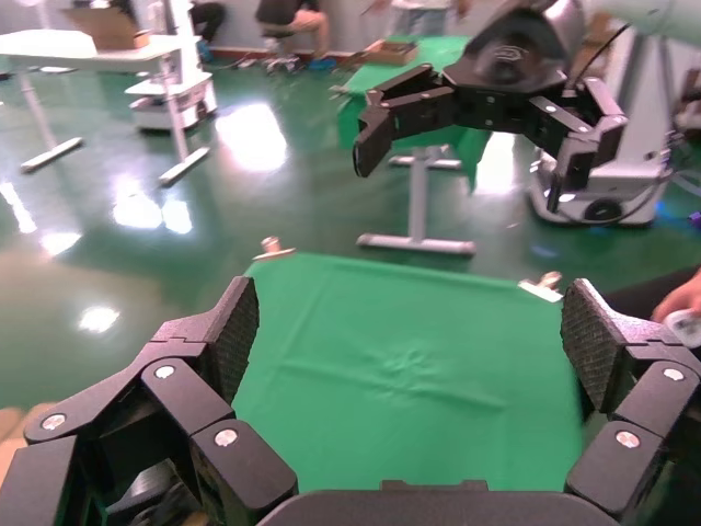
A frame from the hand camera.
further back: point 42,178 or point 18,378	Point 42,178.
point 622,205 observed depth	7ft.
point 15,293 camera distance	6ft.
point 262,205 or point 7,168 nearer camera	Point 262,205.
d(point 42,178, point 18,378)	5ft.
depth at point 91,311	6ft.
